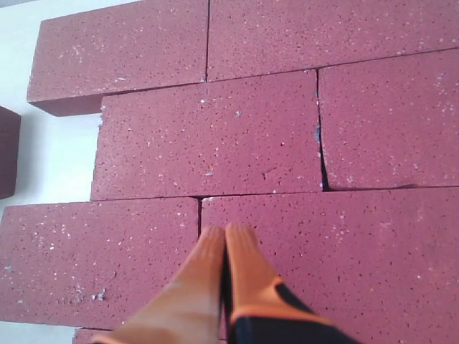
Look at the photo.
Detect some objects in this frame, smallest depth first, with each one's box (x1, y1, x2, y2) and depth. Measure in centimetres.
- red brick: [202, 188, 459, 344]; 27.6 cm
- red brick: [319, 50, 459, 189]; 30.3 cm
- red brick: [92, 72, 321, 200]; 33.7 cm
- red brick: [0, 198, 198, 329]; 35.3 cm
- red brick: [208, 0, 459, 80]; 36.8 cm
- red brick: [27, 0, 207, 115]; 43.1 cm

